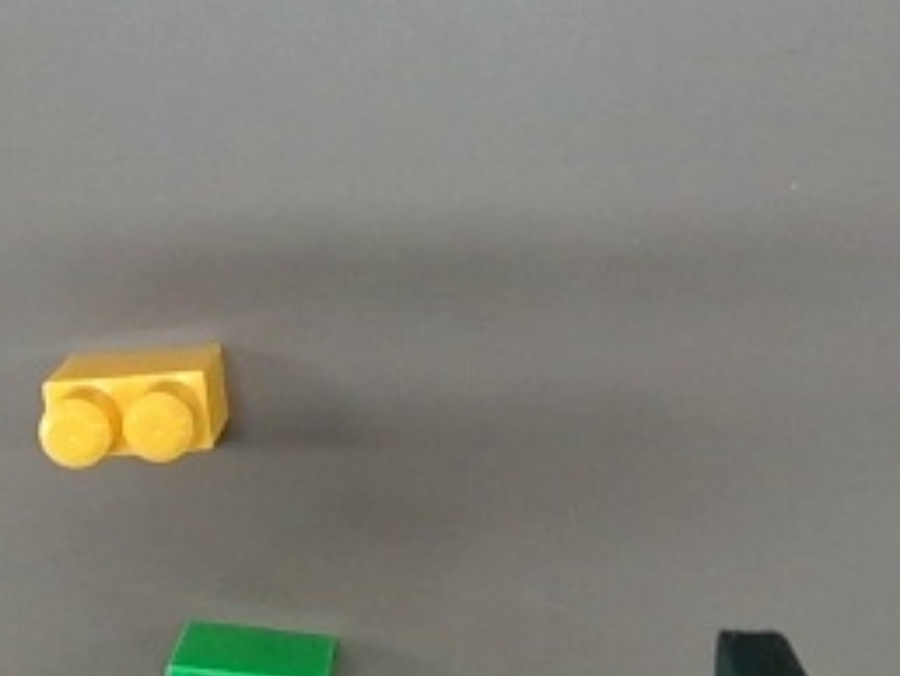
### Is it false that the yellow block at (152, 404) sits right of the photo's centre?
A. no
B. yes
B.

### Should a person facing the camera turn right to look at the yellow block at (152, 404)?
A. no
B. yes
B.

